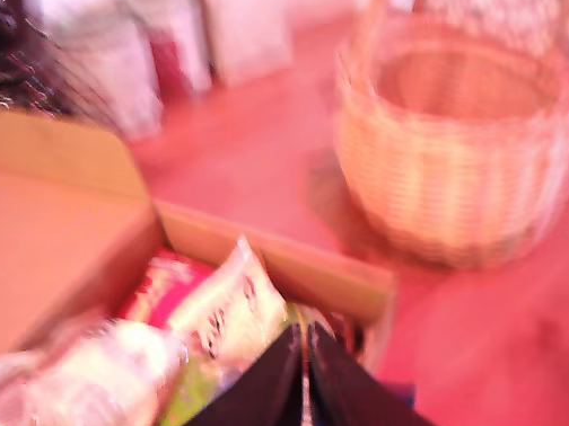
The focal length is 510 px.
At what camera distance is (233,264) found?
35.5 cm

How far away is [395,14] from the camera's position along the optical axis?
84.1cm

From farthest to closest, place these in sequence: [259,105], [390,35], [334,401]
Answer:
[259,105], [390,35], [334,401]

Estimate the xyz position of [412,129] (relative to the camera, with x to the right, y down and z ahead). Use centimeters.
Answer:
(9.0, -5.9, 36.1)

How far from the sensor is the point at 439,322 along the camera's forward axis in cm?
38.2

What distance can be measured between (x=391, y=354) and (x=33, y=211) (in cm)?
29.4

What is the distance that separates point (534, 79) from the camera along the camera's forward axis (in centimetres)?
44.5

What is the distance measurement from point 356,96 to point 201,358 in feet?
0.753

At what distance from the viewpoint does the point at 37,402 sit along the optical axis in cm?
27.6

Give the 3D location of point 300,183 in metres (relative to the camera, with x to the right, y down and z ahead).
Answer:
(0.017, -0.030, 0.515)

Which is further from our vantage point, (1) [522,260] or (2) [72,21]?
(2) [72,21]

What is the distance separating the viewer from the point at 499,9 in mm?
752

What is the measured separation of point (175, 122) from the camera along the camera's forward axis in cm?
60.7

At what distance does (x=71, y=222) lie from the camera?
1.273 ft

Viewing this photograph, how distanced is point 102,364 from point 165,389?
0.039m

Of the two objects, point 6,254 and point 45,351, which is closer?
point 45,351

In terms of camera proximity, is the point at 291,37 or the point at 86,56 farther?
the point at 291,37

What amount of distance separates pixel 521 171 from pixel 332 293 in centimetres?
15.4

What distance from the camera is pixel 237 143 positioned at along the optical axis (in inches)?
22.45

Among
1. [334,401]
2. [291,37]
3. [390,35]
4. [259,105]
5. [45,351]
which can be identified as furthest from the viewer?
[291,37]

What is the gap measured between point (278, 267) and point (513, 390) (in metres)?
0.179

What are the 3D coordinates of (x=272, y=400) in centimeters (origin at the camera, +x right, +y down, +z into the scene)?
(-0.2, 3.4, 9.0)

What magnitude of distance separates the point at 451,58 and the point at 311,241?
0.233m
